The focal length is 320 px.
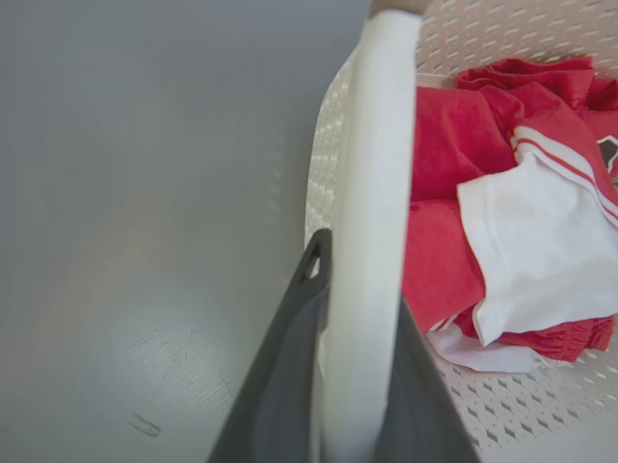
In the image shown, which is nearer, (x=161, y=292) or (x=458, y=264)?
(x=458, y=264)

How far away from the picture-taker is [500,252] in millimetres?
152

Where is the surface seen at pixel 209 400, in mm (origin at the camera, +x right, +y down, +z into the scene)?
(-68, 117, 222)

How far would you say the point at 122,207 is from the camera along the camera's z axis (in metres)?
0.177

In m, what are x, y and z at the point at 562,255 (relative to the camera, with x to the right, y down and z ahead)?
(0.132, 0.013, 0.152)

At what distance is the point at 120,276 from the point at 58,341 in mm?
51

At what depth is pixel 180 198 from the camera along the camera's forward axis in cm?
18.3

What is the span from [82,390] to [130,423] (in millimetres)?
38

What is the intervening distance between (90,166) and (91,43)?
0.200 feet

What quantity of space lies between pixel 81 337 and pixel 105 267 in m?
0.044

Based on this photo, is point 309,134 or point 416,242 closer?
point 416,242

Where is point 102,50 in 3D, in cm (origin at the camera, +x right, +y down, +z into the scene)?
(-10.3, -9.0, 15.6)

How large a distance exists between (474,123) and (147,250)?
0.190 metres

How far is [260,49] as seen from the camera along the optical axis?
0.175 metres

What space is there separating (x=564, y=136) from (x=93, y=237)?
254 millimetres

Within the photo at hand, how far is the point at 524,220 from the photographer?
0.485ft

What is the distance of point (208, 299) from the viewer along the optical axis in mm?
203

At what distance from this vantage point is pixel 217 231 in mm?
194

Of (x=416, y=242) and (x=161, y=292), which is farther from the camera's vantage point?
(x=161, y=292)

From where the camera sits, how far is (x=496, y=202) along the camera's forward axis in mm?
144

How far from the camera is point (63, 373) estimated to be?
0.189 meters
